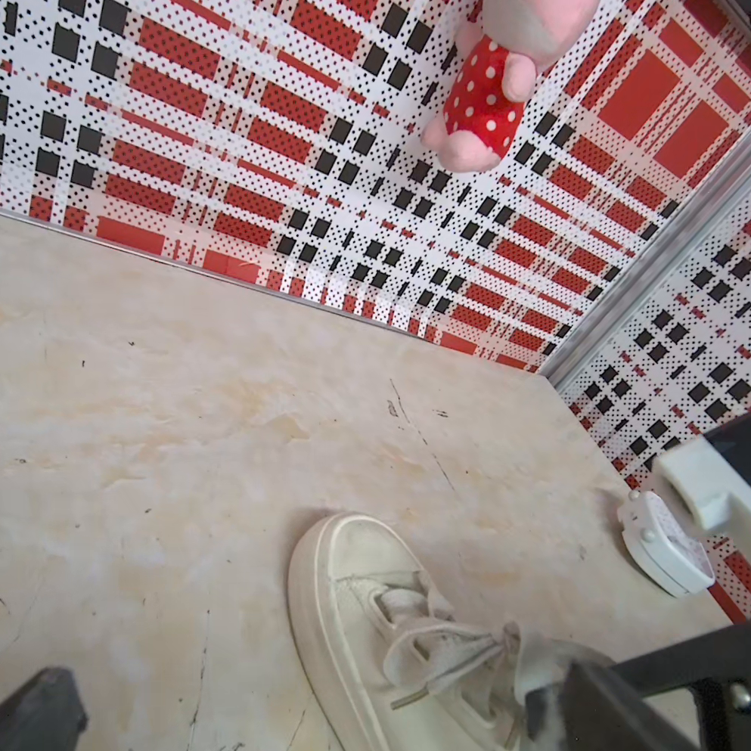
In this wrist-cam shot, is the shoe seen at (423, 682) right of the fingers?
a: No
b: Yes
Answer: b: Yes
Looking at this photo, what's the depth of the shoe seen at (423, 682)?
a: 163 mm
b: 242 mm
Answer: b: 242 mm
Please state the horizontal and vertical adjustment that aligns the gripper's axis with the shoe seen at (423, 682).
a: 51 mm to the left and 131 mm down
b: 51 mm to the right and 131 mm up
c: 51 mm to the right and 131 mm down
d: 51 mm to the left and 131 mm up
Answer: c: 51 mm to the right and 131 mm down
